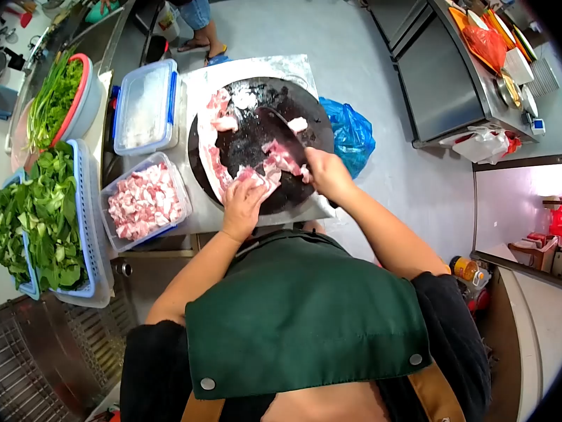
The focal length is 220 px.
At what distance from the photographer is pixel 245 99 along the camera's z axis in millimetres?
473

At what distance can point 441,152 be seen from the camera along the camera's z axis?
1171 millimetres

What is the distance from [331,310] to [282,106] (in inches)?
17.68

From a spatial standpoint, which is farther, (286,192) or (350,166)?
(350,166)

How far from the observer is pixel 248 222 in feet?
1.432

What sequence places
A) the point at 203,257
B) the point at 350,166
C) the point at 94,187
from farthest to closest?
the point at 350,166, the point at 94,187, the point at 203,257

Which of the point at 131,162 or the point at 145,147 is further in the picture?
the point at 131,162

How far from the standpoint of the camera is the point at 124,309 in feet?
3.844

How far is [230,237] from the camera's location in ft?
1.387

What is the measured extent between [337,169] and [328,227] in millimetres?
901

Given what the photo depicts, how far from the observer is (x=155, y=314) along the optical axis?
0.862 ft

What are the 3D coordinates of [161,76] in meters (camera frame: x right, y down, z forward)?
(-0.300, -0.351, 0.413)

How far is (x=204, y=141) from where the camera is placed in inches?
17.91

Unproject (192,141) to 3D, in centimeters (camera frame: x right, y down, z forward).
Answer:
(-21.0, -17.0, 47.1)

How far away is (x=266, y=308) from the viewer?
0.199m

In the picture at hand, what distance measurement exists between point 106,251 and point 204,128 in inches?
17.00

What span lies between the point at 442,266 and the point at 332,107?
1.116 m

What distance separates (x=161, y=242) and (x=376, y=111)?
5.419 ft

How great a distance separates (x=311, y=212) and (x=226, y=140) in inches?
10.67

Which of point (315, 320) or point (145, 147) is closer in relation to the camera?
point (315, 320)

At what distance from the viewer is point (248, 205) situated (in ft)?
1.376

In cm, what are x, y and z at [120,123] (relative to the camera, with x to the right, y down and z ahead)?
(-41.5, -23.5, 41.5)

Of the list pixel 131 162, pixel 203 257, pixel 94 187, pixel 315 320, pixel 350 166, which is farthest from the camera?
pixel 350 166
